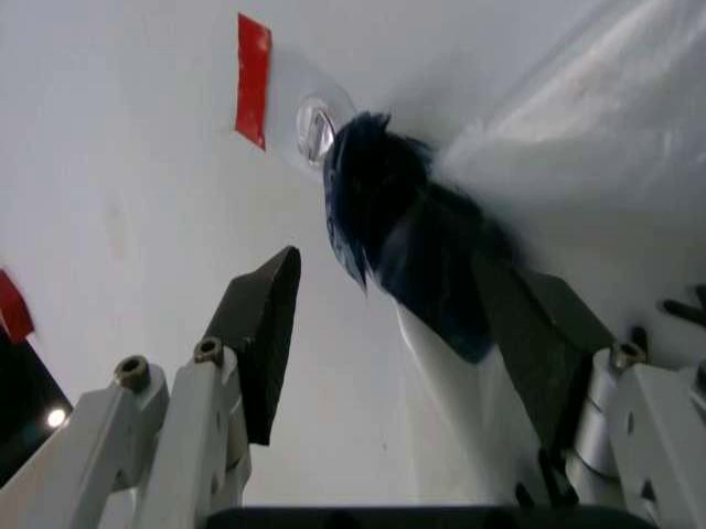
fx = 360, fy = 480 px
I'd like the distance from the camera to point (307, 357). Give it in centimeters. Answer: 25.3 centimeters.
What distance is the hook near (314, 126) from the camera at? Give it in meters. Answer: Close to 0.185 meters.
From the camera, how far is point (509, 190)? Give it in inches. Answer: The depth is 5.2 inches.
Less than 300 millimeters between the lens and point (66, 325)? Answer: no
